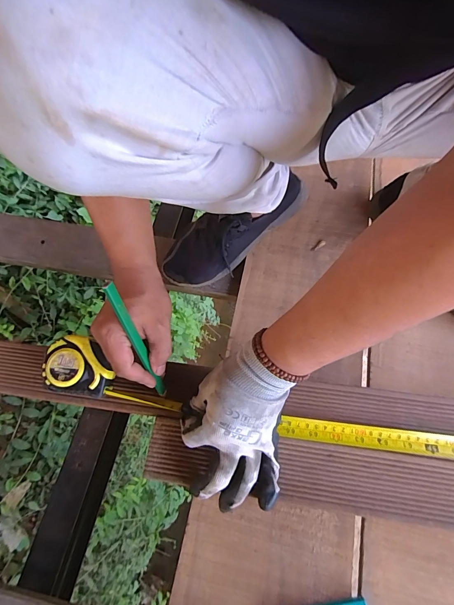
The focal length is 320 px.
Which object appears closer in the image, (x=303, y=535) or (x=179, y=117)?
(x=179, y=117)

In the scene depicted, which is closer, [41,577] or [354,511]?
[354,511]

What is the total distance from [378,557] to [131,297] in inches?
15.16

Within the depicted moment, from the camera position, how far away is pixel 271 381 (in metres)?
0.300

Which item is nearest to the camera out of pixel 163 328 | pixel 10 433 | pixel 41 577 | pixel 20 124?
pixel 20 124

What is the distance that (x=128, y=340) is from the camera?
328 millimetres

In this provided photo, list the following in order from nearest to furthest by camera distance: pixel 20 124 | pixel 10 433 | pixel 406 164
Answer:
pixel 20 124, pixel 406 164, pixel 10 433

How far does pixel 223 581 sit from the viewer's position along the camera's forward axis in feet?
1.145

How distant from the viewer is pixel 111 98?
0.157 metres

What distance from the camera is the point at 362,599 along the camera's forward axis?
0.335 m

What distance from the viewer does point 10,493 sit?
1351 millimetres

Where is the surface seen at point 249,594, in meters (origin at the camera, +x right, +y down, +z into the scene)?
(0.024, 0.310, 0.344)

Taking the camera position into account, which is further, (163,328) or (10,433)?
(10,433)

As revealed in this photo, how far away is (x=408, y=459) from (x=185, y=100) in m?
0.399

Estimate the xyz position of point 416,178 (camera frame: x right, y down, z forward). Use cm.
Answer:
(24.7, -16.3, 42.3)

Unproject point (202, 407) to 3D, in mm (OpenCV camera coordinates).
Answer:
(-26, 115, 354)

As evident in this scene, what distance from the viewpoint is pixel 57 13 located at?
132 millimetres

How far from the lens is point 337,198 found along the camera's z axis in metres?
0.554

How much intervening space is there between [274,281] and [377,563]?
0.356 metres

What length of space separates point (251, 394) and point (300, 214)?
13.61 inches

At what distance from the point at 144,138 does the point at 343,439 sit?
351mm

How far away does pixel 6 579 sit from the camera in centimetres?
124.6

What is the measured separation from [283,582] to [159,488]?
1705 millimetres
